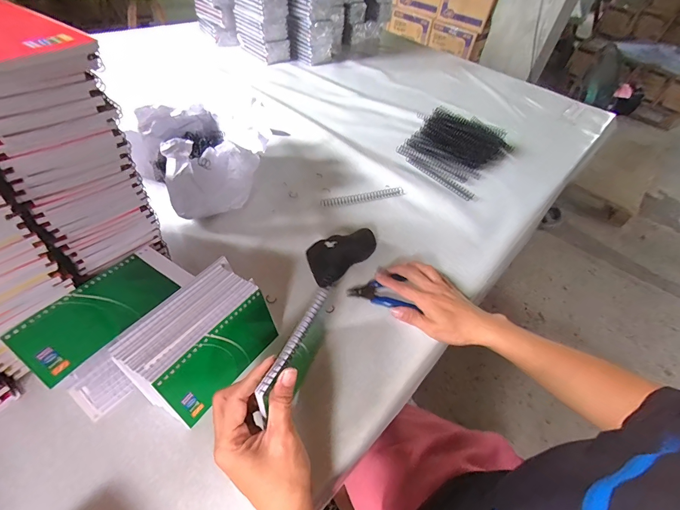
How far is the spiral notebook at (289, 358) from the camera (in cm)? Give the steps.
Edge pixels: (330, 290), (252, 414)
Physical size: about 14.5 cm
Apparent size = sqrt((330 - 252)^2 + (414 - 290)^2) = 146 px
Focal length: about 340 px
Depth = focal length * physical size / apparent size = 340 * 14.5 / 146 = 33.8 cm
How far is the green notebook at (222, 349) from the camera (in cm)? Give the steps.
Edge pixels: (169, 407), (268, 309)
Physical size: about 14.4 cm
Apparent size = sqrt((268 - 169)^2 + (407 - 309)^2) = 139 px
Depth = focal length * physical size / apparent size = 340 * 14.4 / 139 = 35.2 cm
